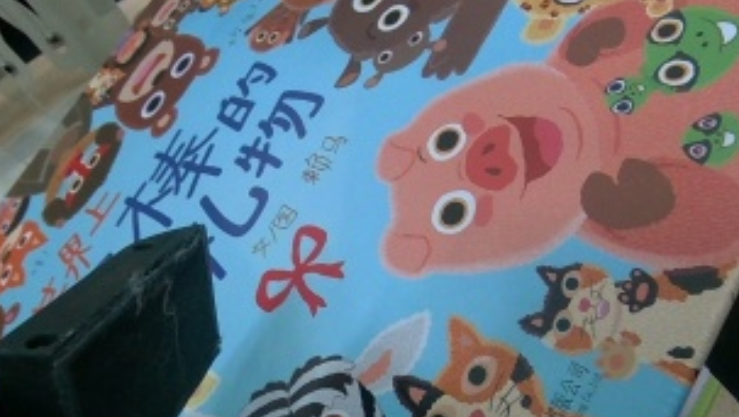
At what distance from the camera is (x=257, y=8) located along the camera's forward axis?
0.654 feet

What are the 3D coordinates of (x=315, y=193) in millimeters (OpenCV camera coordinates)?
(-13, -3, 132)

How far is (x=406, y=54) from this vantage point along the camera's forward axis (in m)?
0.13

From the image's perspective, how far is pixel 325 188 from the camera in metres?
0.13

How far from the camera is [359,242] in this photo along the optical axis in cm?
11.1

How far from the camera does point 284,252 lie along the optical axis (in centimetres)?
12.8

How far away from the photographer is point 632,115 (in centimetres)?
8.7

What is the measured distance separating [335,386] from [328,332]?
11mm

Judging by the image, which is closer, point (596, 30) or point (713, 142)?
point (713, 142)

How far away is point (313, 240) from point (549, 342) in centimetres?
6.1

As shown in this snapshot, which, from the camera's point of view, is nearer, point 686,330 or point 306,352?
point 686,330

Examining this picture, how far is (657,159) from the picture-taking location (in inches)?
3.20

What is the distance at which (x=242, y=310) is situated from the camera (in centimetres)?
12.4

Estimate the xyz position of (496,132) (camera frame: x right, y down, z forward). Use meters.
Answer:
(0.026, -0.015, 0.108)

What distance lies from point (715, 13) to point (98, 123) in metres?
0.21

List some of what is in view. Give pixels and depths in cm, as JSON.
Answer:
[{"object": "cover", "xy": [476, 162], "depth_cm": 10.3}]

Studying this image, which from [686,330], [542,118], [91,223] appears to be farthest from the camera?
[91,223]
